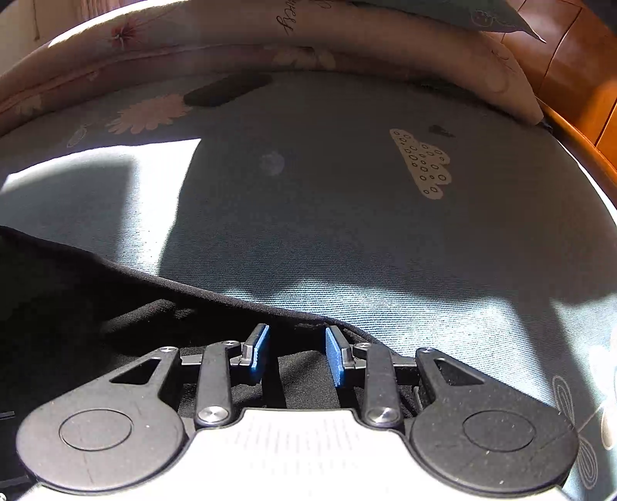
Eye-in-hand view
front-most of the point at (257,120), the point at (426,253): The point at (426,253).
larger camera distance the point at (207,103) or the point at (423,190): The point at (207,103).
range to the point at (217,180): 9.3 in.
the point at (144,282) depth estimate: 5.7 in.
